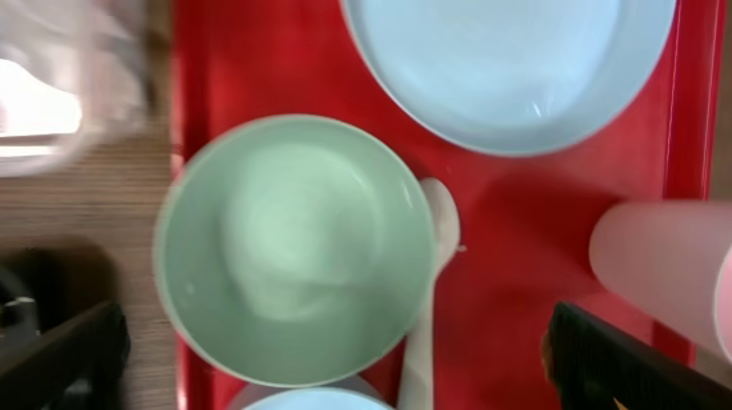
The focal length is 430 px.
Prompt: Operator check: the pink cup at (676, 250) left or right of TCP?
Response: right

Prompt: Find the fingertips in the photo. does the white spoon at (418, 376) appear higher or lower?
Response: lower

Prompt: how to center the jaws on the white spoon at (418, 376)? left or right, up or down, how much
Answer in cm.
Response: 4.4 centimetres right; 13.7 centimetres down

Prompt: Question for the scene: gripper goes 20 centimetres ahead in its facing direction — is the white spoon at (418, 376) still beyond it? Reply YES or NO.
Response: NO

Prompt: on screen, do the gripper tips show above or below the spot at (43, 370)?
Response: above

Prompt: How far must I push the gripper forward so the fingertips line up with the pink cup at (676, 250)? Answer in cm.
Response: about 8.9 centimetres

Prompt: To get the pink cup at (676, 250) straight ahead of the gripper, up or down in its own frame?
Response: down

